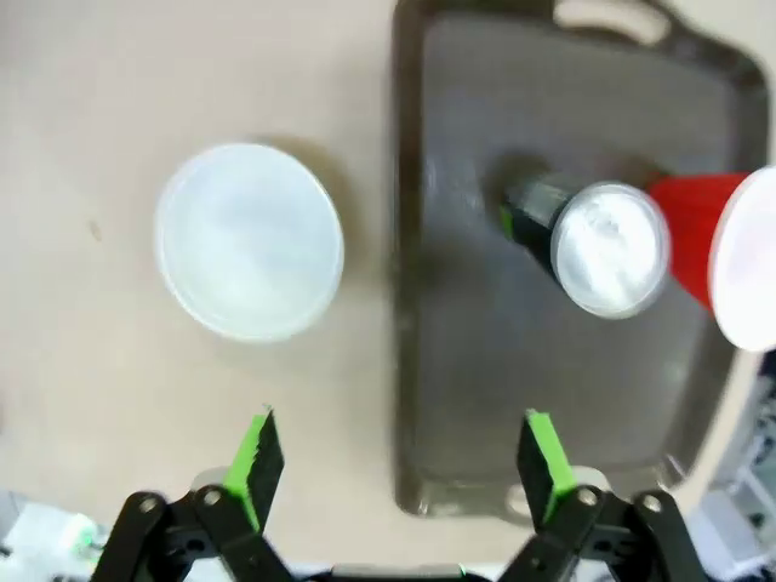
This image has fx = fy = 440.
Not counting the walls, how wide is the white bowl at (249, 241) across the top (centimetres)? about 10.4 centimetres
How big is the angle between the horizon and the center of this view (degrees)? about 70°
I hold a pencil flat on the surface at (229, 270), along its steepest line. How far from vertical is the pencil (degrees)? about 87°
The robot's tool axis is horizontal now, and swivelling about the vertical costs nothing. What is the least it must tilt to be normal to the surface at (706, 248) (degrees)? about 15°
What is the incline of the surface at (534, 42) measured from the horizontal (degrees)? about 0°
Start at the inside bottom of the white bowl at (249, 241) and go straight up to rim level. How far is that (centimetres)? about 4.2 centimetres
